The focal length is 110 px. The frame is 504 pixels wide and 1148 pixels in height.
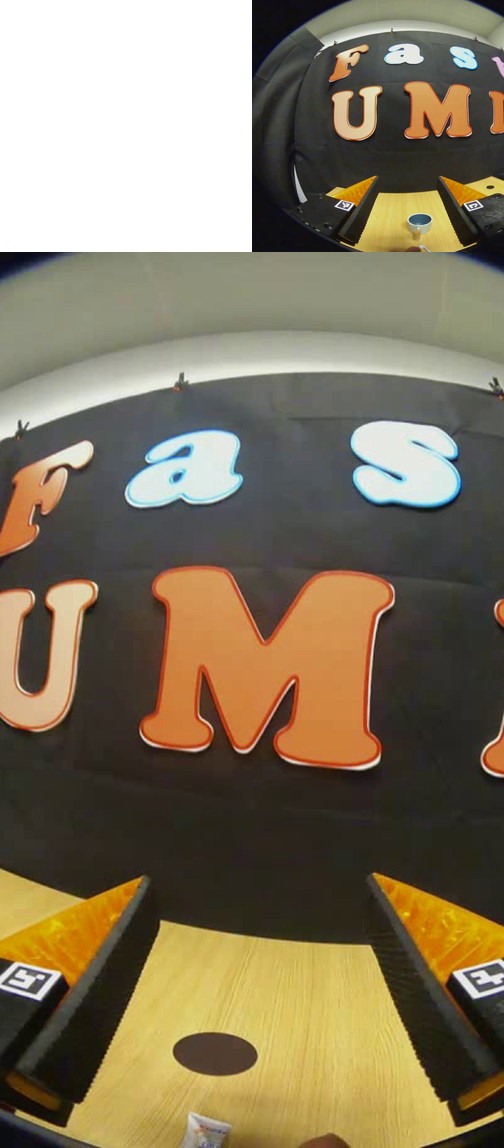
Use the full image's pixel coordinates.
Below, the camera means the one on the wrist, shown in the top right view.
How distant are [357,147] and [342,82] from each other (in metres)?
0.42

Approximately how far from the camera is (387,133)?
20.47 inches

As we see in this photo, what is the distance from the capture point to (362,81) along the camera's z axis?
558mm

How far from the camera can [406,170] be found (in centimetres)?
50.8

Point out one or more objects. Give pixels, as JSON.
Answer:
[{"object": "wooden desktop", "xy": [391, 213]}, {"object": "pale cup", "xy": [419, 224]}]

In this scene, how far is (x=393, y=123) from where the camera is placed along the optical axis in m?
0.51

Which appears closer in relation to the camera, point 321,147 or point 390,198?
point 390,198

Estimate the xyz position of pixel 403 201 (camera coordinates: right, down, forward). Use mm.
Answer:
(92, 417, 416)

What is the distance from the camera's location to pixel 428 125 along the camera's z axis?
471mm

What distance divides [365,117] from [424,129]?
28.9 centimetres

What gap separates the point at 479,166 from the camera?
1.216 feet

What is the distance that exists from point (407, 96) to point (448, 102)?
0.653 feet

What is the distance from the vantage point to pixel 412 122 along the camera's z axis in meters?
0.48

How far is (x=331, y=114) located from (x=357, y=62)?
37.7 cm

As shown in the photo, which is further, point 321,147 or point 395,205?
point 321,147

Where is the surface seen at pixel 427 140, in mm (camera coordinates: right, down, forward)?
(227, 76, 478)

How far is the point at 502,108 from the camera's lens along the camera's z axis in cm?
30.5
